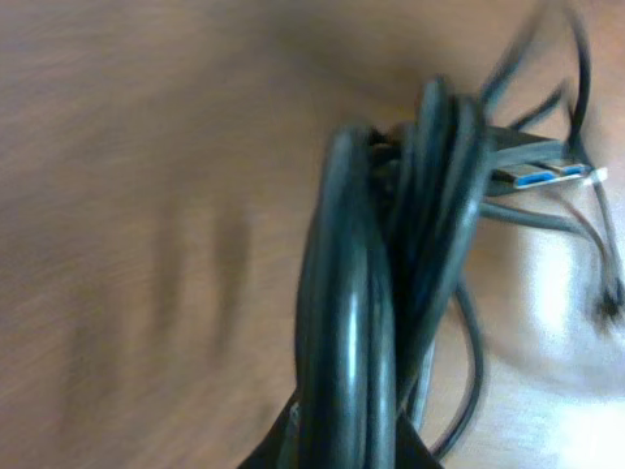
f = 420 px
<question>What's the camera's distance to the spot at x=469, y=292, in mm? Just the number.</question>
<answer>257</answer>
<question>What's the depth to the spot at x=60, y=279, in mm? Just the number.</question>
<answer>211</answer>
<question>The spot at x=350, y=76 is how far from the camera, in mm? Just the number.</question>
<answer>294</answer>
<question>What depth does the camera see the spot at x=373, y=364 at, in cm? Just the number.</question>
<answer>6.4</answer>
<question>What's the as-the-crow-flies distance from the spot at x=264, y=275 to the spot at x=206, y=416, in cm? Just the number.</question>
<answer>7.4</answer>
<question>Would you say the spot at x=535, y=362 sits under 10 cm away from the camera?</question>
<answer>no</answer>
